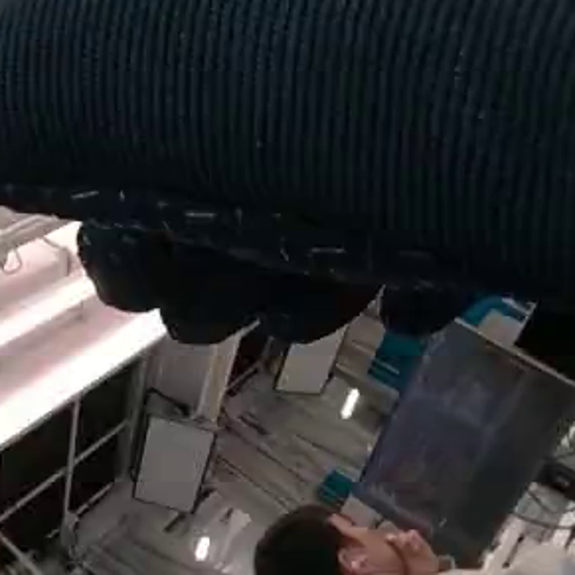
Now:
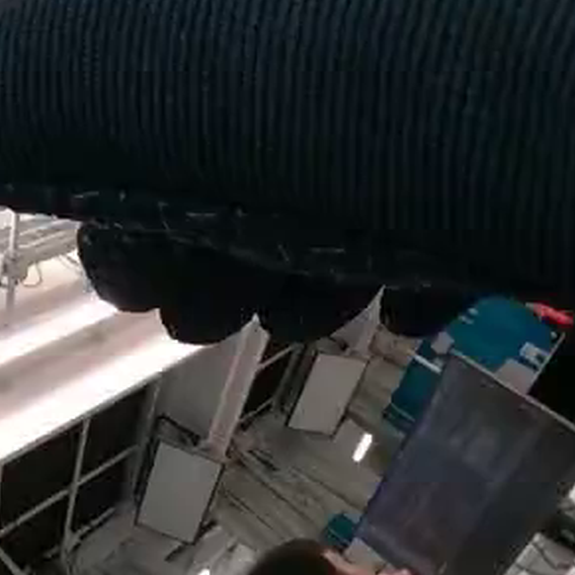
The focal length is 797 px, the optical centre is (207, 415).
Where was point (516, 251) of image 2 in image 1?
on the gripper
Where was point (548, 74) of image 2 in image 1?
on the gripper
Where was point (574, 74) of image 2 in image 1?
on the gripper
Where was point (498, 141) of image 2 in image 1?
on the gripper
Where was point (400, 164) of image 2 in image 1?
on the gripper
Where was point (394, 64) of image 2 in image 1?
on the gripper
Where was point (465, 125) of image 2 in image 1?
on the gripper
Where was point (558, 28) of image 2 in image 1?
on the gripper
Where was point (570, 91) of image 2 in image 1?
on the gripper
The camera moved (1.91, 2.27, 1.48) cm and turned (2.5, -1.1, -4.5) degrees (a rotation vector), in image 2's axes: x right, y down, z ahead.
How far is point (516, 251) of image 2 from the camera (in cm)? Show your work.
Same point in image 1: it moves with the camera, so can't triangulate
Estimated depth: about 6.1 cm
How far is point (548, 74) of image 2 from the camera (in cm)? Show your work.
Same point in image 1: it moves with the camera, so can't triangulate
Estimated depth: about 5.5 cm
